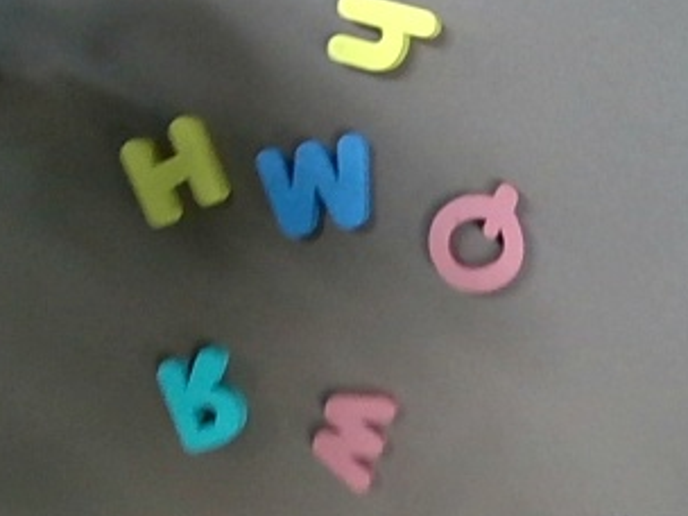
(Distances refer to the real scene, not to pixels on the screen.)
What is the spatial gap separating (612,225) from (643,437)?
0.074 meters

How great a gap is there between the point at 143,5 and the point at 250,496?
0.601ft

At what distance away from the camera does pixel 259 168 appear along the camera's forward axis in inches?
12.08

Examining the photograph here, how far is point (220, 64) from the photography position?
0.312m

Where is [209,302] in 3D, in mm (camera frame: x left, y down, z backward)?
(48, 16, -328)

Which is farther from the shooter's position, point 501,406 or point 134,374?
point 134,374

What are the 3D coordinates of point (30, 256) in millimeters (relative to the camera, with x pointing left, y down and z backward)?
(117, -1, -346)

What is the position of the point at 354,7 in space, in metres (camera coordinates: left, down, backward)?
(-0.004, -0.082, -0.288)

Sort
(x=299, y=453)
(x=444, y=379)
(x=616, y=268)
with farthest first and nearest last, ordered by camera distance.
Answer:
(x=299, y=453)
(x=444, y=379)
(x=616, y=268)

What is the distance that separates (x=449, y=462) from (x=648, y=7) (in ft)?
0.557

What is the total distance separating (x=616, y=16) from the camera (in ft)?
0.892

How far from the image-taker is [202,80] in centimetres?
31.5

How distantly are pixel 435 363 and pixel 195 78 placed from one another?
5.18 inches

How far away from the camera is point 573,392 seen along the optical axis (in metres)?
0.295

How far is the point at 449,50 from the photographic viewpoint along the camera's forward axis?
0.948 feet

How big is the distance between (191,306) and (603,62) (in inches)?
6.70

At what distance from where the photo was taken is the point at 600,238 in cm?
28.4

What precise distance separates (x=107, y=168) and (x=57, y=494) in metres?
0.131

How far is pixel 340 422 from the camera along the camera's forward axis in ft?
1.030

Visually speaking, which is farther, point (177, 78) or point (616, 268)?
point (177, 78)

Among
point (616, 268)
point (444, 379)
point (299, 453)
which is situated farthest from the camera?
point (299, 453)

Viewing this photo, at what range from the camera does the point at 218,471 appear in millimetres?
338

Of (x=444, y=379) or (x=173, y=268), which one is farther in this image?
(x=173, y=268)
